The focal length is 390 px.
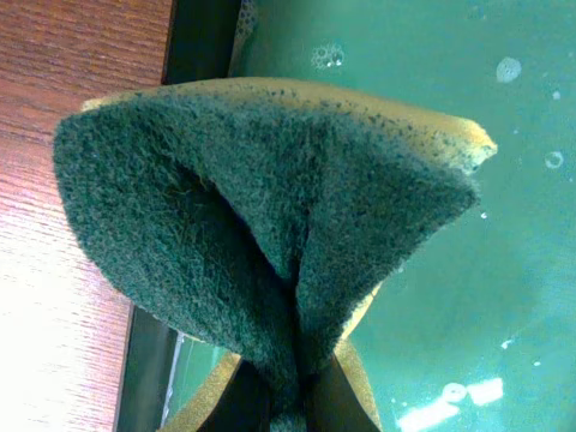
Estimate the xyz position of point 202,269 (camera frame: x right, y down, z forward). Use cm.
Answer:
(-1.5, 0.9, 6.9)

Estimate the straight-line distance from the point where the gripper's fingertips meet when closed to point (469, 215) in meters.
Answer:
0.078

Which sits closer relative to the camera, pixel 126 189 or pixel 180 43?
pixel 126 189

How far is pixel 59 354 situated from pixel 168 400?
5.0 centimetres

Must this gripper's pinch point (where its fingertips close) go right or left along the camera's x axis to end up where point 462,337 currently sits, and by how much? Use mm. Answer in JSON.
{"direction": "right", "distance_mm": 65}

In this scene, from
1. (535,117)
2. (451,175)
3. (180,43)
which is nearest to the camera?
(451,175)

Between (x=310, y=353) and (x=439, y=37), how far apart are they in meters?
0.099

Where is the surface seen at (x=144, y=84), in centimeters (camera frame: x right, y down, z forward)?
(-4.7, -4.3, 12.8)

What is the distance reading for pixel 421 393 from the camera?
5.92 inches

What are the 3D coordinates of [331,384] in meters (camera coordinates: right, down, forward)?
(0.007, 0.029, 0.066)

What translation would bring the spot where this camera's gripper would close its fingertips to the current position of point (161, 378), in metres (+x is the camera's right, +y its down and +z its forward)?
(-0.047, 0.026, 0.049)

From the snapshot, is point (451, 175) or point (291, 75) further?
point (291, 75)

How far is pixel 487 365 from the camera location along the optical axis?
0.145 metres

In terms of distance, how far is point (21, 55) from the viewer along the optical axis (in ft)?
0.421

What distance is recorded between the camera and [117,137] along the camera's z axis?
0.212 feet

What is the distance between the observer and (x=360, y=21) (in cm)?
11.6

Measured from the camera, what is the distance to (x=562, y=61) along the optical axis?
115 millimetres

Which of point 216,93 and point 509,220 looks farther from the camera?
point 509,220

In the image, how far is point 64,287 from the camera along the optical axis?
0.497ft

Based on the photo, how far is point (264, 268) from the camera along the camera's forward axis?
0.238 feet

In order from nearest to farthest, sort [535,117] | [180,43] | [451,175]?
[451,175], [180,43], [535,117]

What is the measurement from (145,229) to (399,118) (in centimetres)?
4.7

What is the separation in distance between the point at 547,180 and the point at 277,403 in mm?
114

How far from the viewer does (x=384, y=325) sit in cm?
14.4

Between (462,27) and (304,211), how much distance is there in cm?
8.8

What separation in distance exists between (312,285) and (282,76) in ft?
0.250

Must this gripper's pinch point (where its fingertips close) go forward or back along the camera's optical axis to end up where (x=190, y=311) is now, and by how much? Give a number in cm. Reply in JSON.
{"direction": "back", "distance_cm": 2.3}
